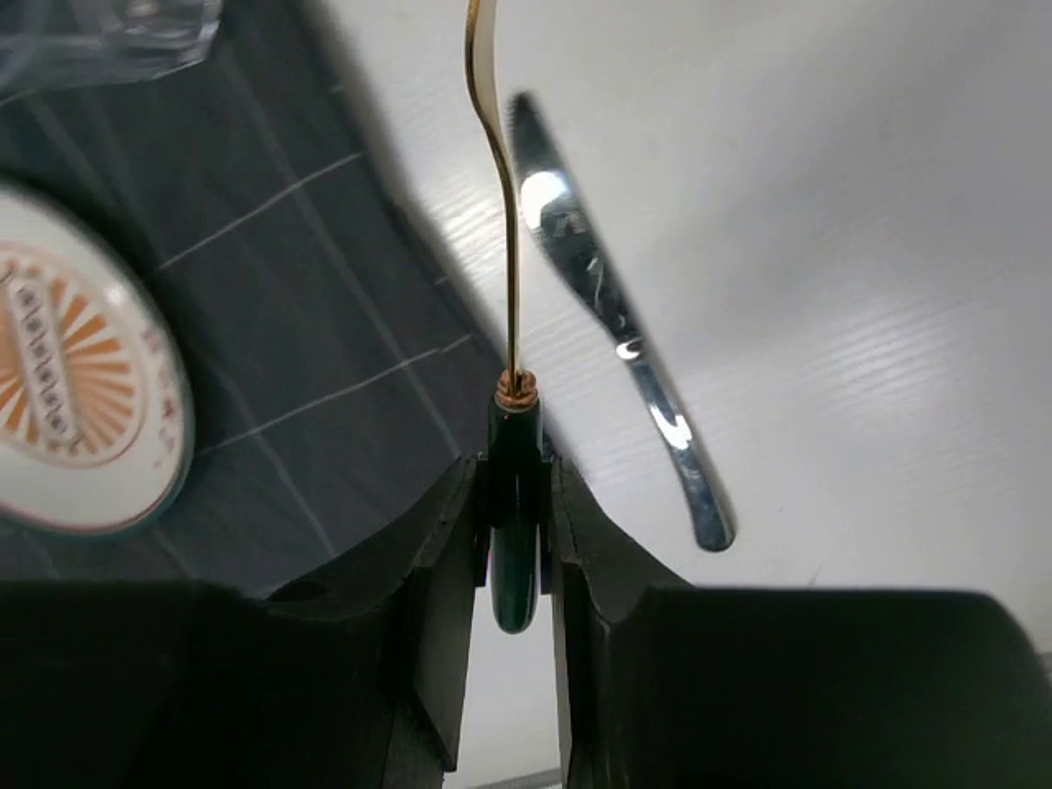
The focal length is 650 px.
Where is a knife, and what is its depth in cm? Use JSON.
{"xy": [553, 212], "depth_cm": 26.7}
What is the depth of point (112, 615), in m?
0.03
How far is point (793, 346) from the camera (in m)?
0.27
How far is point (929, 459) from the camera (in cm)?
28.1
